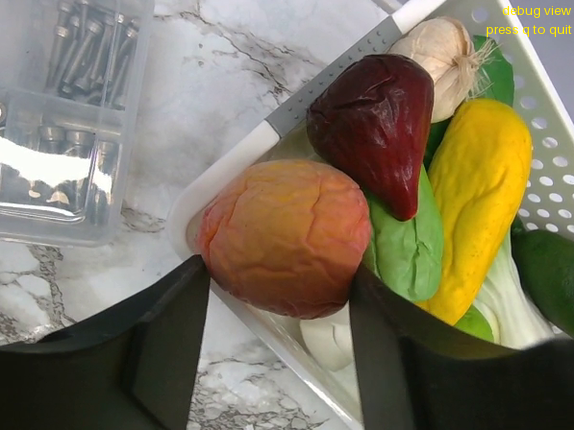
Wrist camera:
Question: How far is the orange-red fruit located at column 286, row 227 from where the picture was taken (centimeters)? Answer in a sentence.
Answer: The orange-red fruit located at column 286, row 227 has a depth from the camera of 12.3 cm.

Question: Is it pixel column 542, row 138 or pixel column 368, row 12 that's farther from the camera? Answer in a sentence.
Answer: When pixel column 542, row 138 and pixel column 368, row 12 are compared by camera distance, the farther is pixel column 368, row 12.

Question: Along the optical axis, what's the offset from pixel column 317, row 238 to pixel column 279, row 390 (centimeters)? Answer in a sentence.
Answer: In this image, pixel column 279, row 390 is behind pixel column 317, row 238 by roughly 13.7 cm.

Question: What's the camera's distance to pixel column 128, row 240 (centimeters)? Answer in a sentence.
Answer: The camera is separated from pixel column 128, row 240 by 22.5 cm.

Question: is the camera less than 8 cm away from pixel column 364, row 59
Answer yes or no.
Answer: No

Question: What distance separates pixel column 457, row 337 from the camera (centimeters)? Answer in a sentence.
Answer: Relative to the camera, pixel column 457, row 337 sits at a depth of 7.4 cm.

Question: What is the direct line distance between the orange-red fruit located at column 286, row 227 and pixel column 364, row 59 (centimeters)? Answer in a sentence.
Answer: The straight-line distance between the orange-red fruit located at column 286, row 227 and pixel column 364, row 59 is 7.0 cm.

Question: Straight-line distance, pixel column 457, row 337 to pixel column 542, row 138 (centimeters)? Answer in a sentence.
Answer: The distance from pixel column 457, row 337 to pixel column 542, row 138 is 21.1 cm.

